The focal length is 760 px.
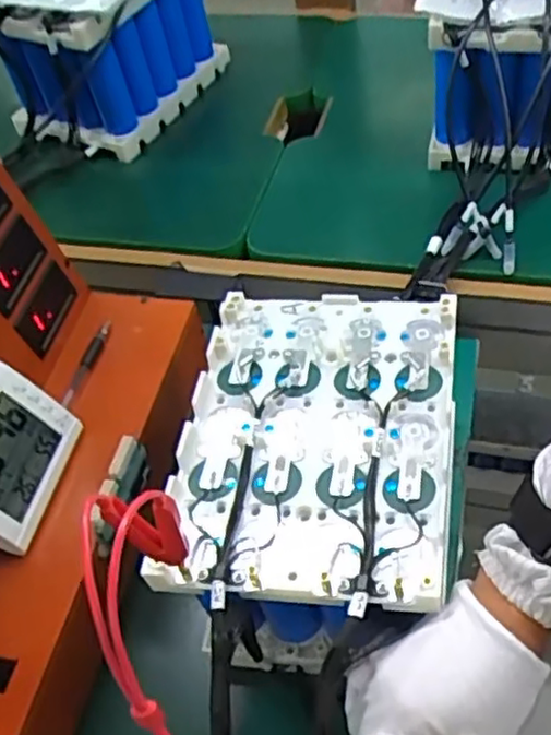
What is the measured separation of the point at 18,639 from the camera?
522 millimetres

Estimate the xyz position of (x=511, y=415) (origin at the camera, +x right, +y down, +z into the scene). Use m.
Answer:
(0.344, 0.070, 1.079)

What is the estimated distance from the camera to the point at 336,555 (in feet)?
1.451

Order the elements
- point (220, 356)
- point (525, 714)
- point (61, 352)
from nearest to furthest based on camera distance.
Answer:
point (525, 714) < point (220, 356) < point (61, 352)

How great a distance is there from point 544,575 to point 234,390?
25.2cm

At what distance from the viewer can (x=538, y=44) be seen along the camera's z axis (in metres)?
0.713

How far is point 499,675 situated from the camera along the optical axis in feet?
1.225

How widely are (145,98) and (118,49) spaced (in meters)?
0.064

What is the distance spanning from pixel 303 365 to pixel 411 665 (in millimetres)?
225

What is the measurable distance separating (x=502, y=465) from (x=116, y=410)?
23.85 inches

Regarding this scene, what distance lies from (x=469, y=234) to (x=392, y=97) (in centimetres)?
37.8

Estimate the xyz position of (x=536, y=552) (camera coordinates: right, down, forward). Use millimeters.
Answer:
(138, 98, 387)

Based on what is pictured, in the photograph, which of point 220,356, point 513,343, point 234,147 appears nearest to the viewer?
point 220,356

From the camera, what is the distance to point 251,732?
52.7 centimetres

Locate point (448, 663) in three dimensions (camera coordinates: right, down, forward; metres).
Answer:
(0.091, 0.156, 0.386)

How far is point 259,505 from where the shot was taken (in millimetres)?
476

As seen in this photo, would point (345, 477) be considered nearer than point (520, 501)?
No

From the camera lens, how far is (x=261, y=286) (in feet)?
2.597

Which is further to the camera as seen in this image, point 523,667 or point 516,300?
point 516,300

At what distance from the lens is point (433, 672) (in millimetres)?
386

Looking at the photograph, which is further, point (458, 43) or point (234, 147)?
point (234, 147)

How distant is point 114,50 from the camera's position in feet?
2.832

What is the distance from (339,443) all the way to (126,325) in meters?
0.273
